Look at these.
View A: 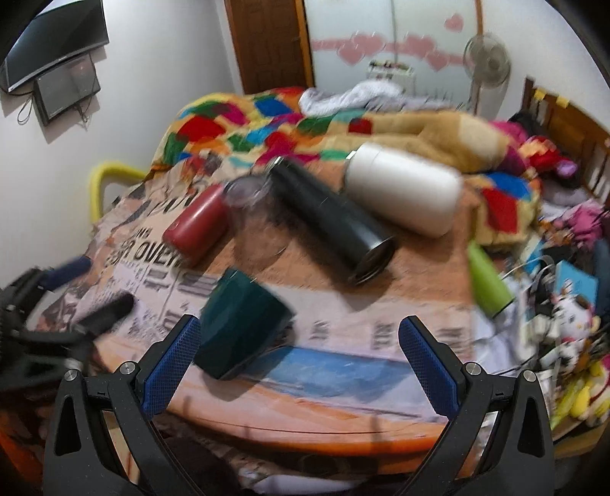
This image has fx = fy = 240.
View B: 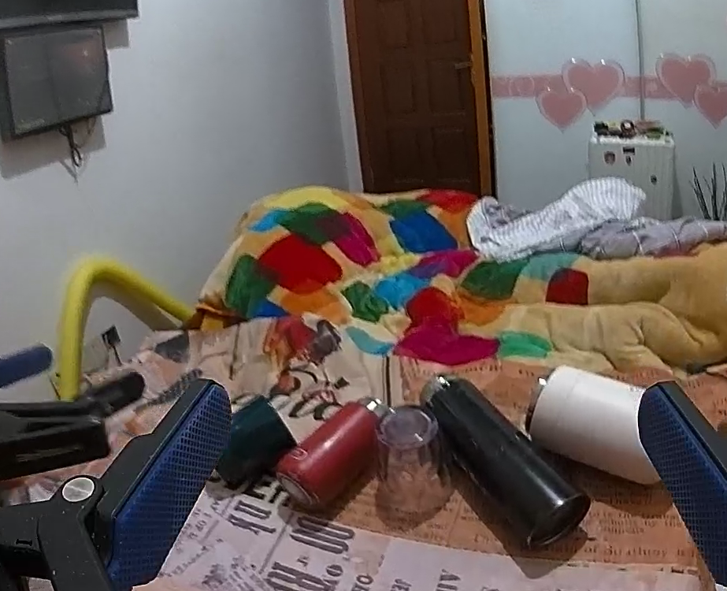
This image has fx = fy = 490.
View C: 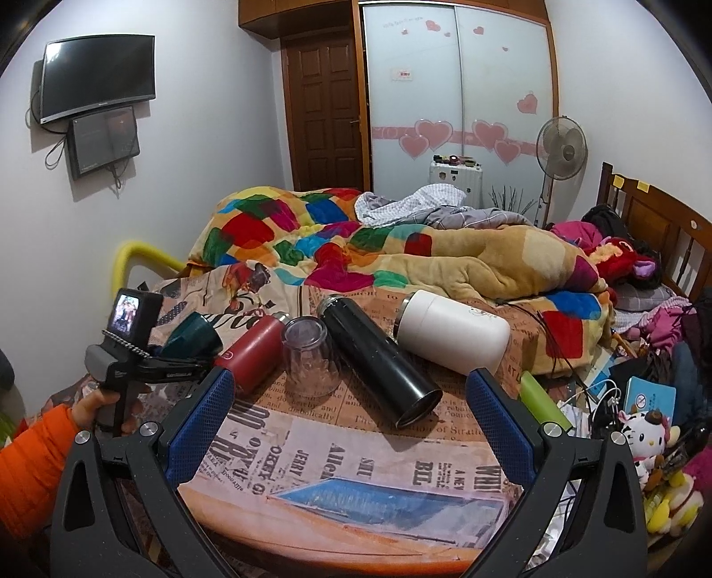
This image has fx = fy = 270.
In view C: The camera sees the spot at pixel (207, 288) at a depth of 71.7 centimeters.
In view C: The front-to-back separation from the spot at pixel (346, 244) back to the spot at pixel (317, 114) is 147.7 centimeters.
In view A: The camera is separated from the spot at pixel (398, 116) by 55.2 centimeters.
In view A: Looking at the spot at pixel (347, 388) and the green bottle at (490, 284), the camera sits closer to the spot at pixel (347, 388).
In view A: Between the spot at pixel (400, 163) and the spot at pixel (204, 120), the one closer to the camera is the spot at pixel (400, 163).
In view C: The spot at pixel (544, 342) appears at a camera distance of 45.3 centimeters.
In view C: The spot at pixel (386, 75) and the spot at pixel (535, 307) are 192.6 centimeters apart.
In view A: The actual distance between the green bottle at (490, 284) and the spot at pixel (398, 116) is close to 51.0 centimeters.
